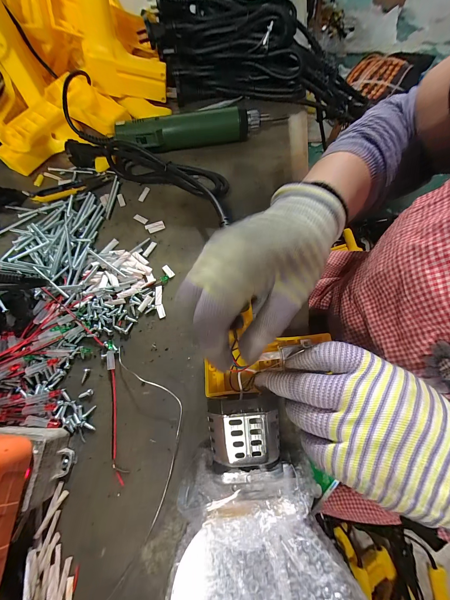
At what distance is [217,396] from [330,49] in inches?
109.85

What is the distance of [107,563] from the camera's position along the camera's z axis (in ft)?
0.597

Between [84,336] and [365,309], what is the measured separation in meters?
0.289

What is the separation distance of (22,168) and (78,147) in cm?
9.0

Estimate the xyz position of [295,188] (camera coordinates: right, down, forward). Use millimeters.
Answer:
(55, -87, 180)

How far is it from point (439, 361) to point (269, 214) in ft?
0.515

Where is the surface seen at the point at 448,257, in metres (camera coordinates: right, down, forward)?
(0.148, -0.028, 0.151)

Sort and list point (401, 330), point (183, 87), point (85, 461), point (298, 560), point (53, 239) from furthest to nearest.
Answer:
1. point (183, 87)
2. point (53, 239)
3. point (85, 461)
4. point (401, 330)
5. point (298, 560)

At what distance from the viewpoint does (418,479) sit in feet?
0.404

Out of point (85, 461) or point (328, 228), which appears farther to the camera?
point (85, 461)

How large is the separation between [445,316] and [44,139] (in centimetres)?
49.3

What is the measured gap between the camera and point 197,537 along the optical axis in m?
0.161

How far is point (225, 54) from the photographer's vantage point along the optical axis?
1.170ft

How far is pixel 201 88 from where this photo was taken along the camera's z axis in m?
0.372

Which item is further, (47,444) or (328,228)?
(47,444)

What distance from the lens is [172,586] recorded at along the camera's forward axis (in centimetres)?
15.6

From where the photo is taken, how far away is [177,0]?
325mm

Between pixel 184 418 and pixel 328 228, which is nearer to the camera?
pixel 328 228

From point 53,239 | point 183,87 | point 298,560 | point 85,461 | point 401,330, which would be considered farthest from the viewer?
point 183,87

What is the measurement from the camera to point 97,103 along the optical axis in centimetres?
33.7

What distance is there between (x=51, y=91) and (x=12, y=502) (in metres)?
0.481

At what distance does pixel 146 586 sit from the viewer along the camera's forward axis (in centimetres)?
17.6

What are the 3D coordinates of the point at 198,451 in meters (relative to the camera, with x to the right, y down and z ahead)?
(-0.024, 0.135, 0.205)
